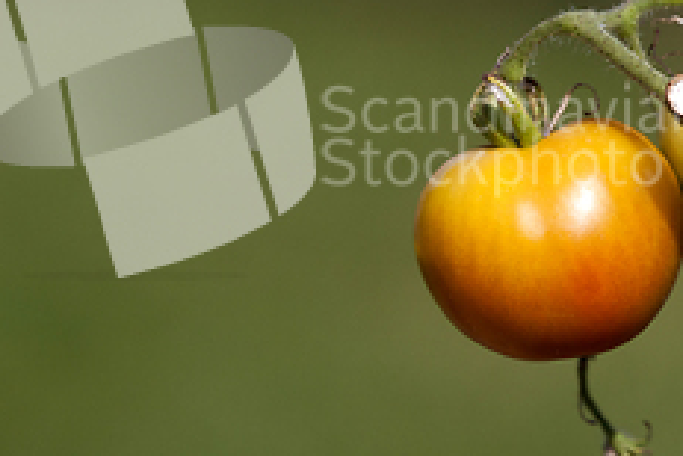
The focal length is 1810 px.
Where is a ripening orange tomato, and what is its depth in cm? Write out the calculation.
Position in the image: (554, 241)
Endpoints: (421, 270), (681, 214)
Size in pixels = sqrt((681 - 421)**2 + (270 - 214)**2) = 266 px
Actual size ~ 6.0 cm
Distance = focal length * actual size / size in pixels = 1810 * 6.0 / 266 = 40.8 cm
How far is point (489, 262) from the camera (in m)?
0.407
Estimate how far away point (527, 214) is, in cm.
40.7
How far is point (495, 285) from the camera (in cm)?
40.7
